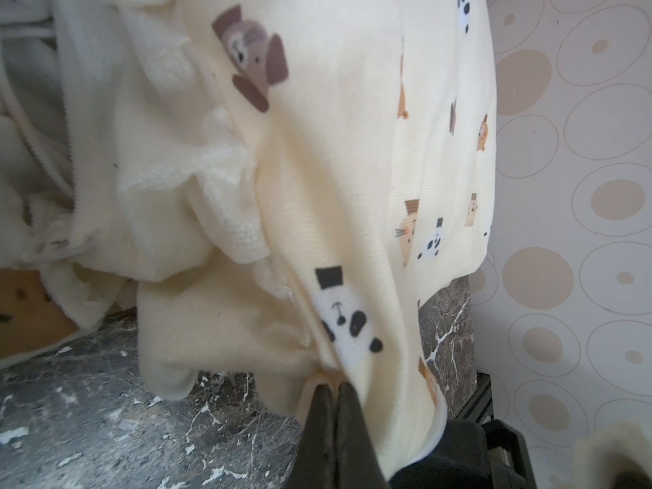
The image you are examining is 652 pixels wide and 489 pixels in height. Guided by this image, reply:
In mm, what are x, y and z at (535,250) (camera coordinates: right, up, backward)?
(392, -11, -499)

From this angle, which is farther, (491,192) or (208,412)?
(491,192)

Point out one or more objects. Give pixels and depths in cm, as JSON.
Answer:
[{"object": "cream-yellow pillowcase", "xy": [347, 170], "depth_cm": 7.9}]

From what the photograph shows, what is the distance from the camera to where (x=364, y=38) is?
0.296 feet

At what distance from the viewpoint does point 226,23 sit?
2.88 inches

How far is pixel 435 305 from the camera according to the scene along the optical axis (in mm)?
407

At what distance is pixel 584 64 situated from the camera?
44.0 cm

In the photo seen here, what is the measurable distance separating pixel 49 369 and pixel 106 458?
0.171ft

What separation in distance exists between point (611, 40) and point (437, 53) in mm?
505

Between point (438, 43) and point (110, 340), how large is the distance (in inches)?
9.47

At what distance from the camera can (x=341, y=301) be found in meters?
0.08

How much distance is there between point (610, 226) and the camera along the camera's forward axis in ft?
1.40

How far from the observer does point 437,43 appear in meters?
0.16

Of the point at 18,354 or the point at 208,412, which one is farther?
the point at 208,412

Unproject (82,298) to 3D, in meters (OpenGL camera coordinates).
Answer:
(-0.095, -0.020, -0.110)

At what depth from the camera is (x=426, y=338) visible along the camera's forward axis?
380mm

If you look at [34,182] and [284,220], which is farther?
[34,182]

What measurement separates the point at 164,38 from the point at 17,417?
163 mm
